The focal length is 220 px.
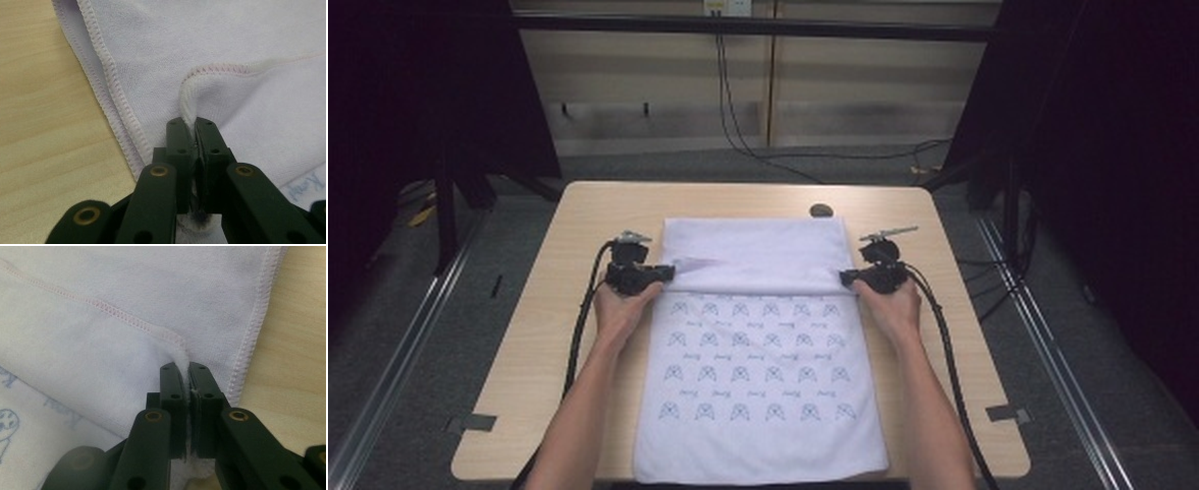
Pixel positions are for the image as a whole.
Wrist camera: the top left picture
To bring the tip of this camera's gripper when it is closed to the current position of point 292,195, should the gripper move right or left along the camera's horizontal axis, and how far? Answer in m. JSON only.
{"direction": "right", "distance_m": 0.047}

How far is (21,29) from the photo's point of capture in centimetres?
13.9

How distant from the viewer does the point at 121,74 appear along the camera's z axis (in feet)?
0.358

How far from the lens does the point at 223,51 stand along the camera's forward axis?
158 millimetres

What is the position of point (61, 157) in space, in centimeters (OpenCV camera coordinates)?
(-4.7, 1.7, 10.4)

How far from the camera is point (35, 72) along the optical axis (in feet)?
0.409

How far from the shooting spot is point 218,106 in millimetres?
121

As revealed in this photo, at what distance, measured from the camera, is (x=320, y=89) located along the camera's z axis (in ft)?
0.539

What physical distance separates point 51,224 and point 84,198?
0.61 inches

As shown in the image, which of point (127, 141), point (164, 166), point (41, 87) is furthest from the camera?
point (41, 87)

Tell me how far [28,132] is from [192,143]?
0.078 metres

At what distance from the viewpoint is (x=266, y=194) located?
58 millimetres

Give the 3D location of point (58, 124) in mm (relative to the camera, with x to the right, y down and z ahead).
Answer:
(-53, 1, 112)

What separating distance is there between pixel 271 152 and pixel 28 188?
11.5cm

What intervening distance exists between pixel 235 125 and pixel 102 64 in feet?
0.254

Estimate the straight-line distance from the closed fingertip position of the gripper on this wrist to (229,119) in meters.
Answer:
0.027

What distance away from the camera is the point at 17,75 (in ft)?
0.398

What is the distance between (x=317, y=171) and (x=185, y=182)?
0.269 feet

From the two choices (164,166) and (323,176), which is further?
(323,176)

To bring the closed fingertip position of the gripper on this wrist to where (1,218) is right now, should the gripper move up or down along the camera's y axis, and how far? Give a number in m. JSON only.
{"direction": "down", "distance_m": 0.032}

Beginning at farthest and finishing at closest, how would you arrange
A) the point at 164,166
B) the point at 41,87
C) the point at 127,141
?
the point at 41,87 → the point at 127,141 → the point at 164,166

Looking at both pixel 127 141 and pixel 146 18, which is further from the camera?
pixel 146 18

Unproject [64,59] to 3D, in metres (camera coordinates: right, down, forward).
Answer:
(-0.058, -0.037, 0.130)

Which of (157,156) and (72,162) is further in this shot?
(72,162)

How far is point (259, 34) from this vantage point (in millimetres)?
177

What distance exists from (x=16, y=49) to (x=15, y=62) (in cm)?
1.1

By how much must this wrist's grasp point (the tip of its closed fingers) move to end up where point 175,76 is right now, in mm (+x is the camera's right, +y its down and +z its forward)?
(-5, -32, 14)
